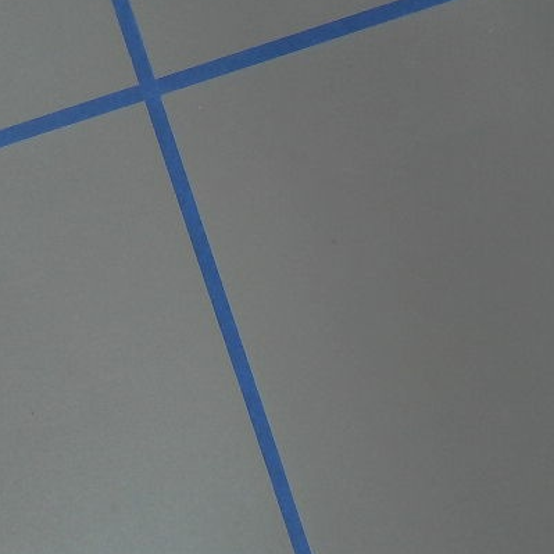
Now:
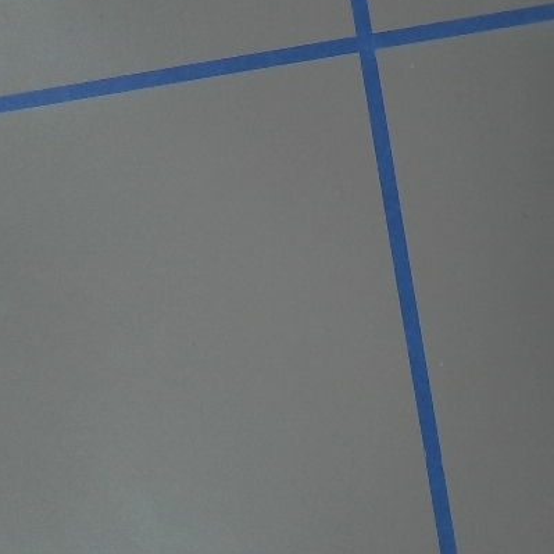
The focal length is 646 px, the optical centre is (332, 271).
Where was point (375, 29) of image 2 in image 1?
[157, 75]
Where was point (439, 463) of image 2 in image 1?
[287, 490]
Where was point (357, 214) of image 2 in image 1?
[169, 264]
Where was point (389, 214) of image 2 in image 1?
[201, 259]
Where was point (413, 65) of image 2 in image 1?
[201, 107]
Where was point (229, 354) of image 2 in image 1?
[68, 418]
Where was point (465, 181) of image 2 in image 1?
[271, 215]
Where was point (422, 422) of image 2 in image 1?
[265, 455]
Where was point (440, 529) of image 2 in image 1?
[298, 552]
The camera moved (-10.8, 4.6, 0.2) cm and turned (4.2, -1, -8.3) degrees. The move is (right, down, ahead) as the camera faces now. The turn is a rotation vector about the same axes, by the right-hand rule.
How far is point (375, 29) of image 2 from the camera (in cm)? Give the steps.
In image 1: (157, 75)
Lens distortion: small
Corrected for the turn = (157, 75) rotated by (-4.2, 1, 8.3) degrees = (198, 105)
Disparity in x = 198 - 375 = -177 px
Pixels from centre = 198 - 332 = -134 px
Depth = (focal length * move right - pixels from centre * move ahead) / disparity = (646 * (-10.8) - (-134) * 0.2) / (-177) = (-6976.8 - (-26.8)) / (-177) = -6950 / (-177) = 39.3 cm
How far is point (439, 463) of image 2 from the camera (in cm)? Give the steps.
In image 1: (287, 490)
Lens distortion: small
Corrected for the turn = (287, 490) rotated by (-4.2, 1, 8.3) degrees = (262, 535)
Disparity in x = 262 - 439 = -177 px
Pixels from centre = 262 - 332 = -70 px
Depth = (focal length * move right - pixels from centre * move ahead) / disparity = (646 * (-10.8) - (-70) * 0.2) / (-177) = (-6976.8 - (-14)) / (-177) = -6962.8 / (-177) = 39.3 cm
